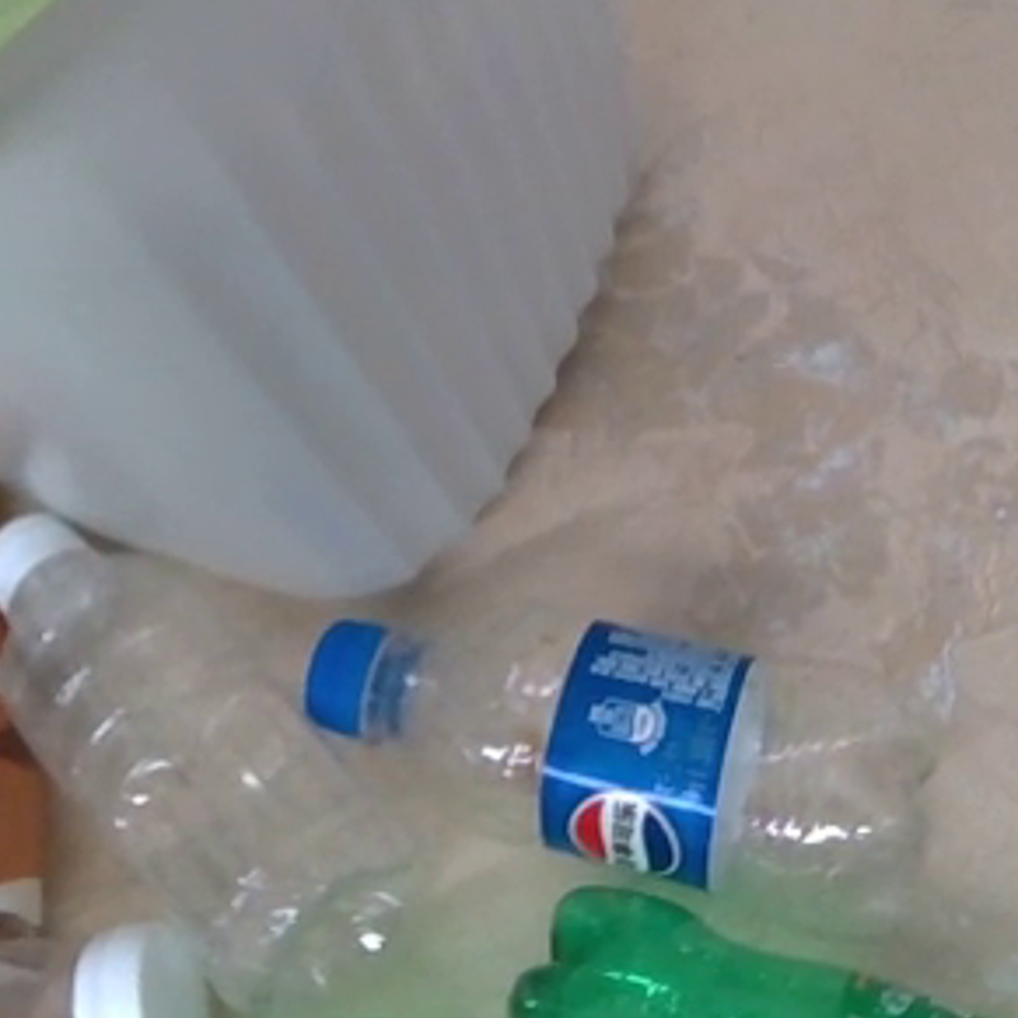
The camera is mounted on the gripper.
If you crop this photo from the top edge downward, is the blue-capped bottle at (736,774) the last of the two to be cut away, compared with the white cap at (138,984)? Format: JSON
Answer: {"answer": "no"}
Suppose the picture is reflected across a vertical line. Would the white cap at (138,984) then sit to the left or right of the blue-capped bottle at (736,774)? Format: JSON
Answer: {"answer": "right"}
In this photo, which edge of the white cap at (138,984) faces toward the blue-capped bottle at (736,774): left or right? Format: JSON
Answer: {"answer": "right"}
